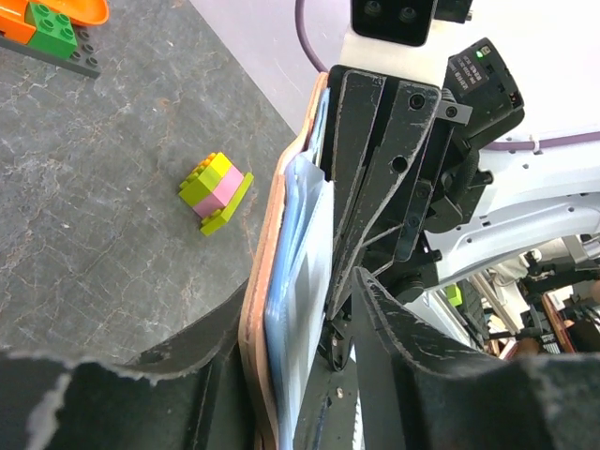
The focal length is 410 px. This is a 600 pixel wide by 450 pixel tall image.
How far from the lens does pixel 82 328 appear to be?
27.0 cm

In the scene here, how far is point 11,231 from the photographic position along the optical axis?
0.27 m

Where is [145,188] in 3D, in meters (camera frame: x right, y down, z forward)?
(-0.140, -0.033, 0.374)

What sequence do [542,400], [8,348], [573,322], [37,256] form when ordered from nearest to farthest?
[542,400] < [8,348] < [37,256] < [573,322]

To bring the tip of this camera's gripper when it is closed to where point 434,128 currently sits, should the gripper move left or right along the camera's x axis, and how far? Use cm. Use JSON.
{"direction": "right", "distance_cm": 7.2}

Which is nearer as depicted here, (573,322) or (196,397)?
(196,397)

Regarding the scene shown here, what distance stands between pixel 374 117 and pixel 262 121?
457 mm

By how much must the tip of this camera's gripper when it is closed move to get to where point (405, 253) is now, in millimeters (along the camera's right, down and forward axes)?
(59, -2, 90)

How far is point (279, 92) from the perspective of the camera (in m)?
0.71

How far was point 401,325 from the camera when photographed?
0.293ft

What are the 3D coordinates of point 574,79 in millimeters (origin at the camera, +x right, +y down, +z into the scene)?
(433, -231, 619)

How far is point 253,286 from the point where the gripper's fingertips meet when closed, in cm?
5.3

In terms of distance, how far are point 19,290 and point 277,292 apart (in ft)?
0.74

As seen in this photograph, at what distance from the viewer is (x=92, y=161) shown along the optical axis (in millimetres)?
342

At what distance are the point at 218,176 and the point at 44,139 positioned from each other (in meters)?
0.15

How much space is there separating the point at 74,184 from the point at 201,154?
0.549ft

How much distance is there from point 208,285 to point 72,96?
20.4 cm

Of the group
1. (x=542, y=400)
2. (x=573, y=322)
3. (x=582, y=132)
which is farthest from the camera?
(x=573, y=322)

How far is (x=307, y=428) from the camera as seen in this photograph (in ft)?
1.25

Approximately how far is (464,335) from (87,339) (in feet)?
2.76

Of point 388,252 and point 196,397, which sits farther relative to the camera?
point 388,252

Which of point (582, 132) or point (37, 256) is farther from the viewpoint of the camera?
point (582, 132)

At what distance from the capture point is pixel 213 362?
0.236 feet

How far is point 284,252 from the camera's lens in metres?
0.11

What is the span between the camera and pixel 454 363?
0.06m

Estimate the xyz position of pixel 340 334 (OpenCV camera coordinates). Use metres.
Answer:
(0.050, 0.133, 0.492)

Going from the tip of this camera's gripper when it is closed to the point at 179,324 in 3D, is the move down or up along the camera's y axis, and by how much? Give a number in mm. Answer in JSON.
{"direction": "down", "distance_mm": 62}
